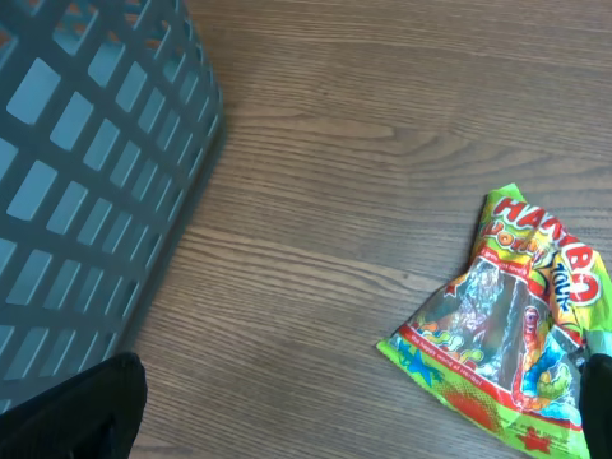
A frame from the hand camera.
Input: Using the camera on my hand, how far up or down is the grey basket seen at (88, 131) from where I point? (Unit: centimetres) Round it. Return JSON. Positive means up.
Output: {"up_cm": 3}
Input: From the jaws, how far left or right is the candy bag seen at (487, 346)? (Unit: centimetres) Round it. Return JSON. Positive means left.
Output: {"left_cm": -8}
Input: Say whether the arm needs to shift left or right to align with the grey basket. Return JSON.
Output: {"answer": "left"}
Input: How far ahead, along the approach direction, is the candy bag seen at (487, 346) from the gripper fingers? (Unit: centimetres) Round it. Return JSON.
Output: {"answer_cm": 14}
Input: Given the gripper's current pointing direction, how far ahead of the fingertips is the grey basket? (Unit: centimetres) Round it. Return JSON.
Output: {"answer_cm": 13}
